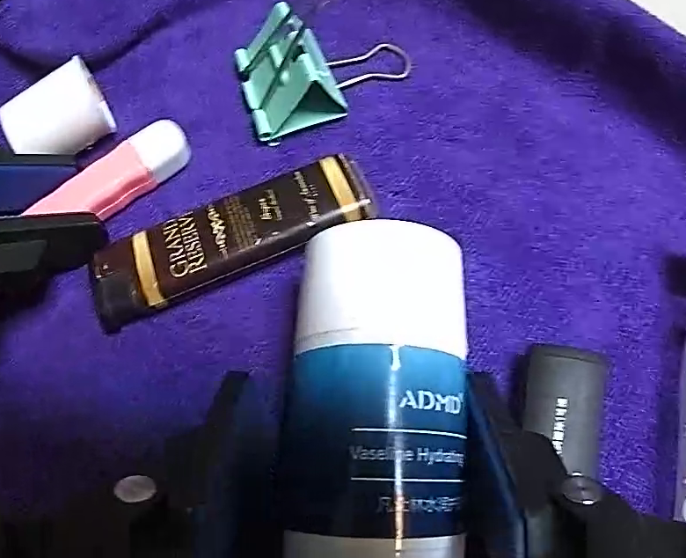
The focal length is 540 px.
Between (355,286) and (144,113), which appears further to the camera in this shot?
(144,113)

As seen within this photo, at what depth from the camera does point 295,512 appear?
0.309 feet

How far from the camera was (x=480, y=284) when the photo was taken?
0.138 metres

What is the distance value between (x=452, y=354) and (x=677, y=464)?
69 mm

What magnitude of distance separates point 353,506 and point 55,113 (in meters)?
0.135

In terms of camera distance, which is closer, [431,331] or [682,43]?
[431,331]

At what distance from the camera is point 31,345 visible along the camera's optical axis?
13.9 cm

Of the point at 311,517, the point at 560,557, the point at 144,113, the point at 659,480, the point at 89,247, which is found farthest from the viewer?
the point at 144,113

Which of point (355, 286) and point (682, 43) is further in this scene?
point (682, 43)

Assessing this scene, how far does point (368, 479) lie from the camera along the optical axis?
0.090 meters

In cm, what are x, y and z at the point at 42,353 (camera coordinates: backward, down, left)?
(-13.8, 2.2, 8.6)

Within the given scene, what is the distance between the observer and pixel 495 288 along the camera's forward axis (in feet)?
0.452

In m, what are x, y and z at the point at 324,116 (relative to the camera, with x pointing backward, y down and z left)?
(-0.159, -0.049, 0.006)

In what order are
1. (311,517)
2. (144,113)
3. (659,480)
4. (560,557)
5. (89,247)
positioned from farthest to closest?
(144,113) > (89,247) > (659,480) > (311,517) > (560,557)

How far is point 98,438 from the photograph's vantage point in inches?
5.02

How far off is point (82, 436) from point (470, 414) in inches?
3.87

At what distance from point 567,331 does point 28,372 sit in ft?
0.488

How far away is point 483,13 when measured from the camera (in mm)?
165

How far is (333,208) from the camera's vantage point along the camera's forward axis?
139mm

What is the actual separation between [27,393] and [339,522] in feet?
0.326

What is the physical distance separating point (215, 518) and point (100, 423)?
0.066m

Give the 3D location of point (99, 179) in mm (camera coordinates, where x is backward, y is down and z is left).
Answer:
(-146, -29, 72)

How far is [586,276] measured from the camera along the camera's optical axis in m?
0.137
